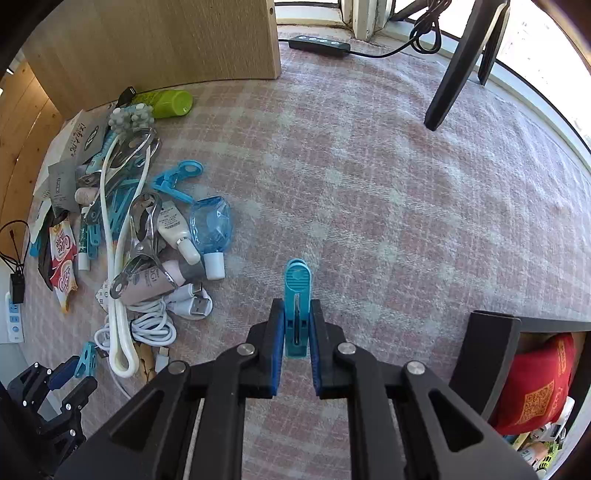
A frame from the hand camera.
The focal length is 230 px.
How far back from the lens is the surface at [441, 353]? 12.5 cm or so.
What is the depth value of the surface at [392, 252]? Close to 14.1 cm.
how far is it the surface at [240, 321] to the surface at [270, 317] 5.4 cm
Depth-wise, the surface at [286, 401] or the surface at [215, 71]: which comes first? The surface at [286, 401], by the look of it.
So how far away from us is the surface at [240, 321] in this picture? Close to 14.5 cm.
distance from the surface at [286, 401] to the surface at [392, 252]? Close to 12.6 cm.
